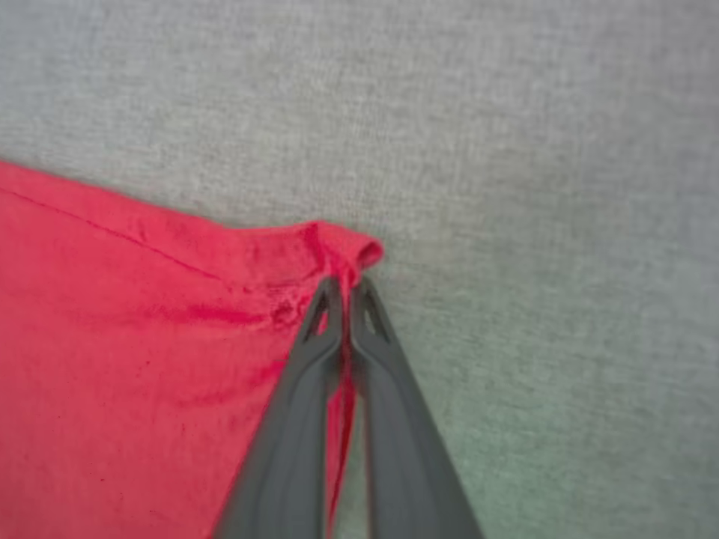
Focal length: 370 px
camera depth of the spot at (31, 78): 13.5 centimetres
the spot at (574, 440) depth estimate: 10.1 centimetres
est. distance the spot at (606, 203) to the spot at (1, 348): 20.7 centimetres
the spot at (574, 440) / the spot at (31, 306) distance: 18.2 centimetres
the spot at (31, 78) distance from the spot at (375, 160): 14.7 centimetres
the spot at (109, 409) depth (from camera): 11.6 centimetres
